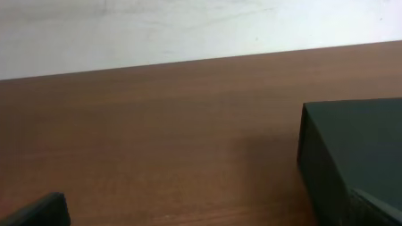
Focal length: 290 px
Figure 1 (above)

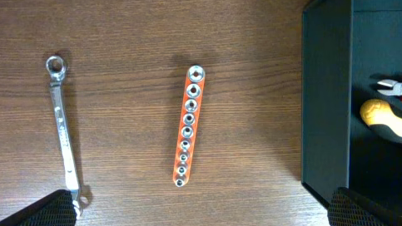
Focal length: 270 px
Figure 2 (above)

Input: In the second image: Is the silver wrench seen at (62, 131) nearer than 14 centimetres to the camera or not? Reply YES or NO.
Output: NO
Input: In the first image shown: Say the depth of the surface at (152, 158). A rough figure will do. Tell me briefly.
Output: About 37 centimetres from the camera.
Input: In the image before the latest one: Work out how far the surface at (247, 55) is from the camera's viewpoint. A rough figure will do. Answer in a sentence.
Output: The camera is 62 centimetres from the surface at (247, 55).
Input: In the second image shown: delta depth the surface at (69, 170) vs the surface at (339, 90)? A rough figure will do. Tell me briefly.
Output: 7 centimetres behind.
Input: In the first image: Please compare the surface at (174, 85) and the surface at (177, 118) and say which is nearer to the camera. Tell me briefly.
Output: Should be the surface at (177, 118).
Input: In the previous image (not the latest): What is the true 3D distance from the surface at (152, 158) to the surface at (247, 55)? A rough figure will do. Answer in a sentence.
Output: They're about 35 centimetres apart.
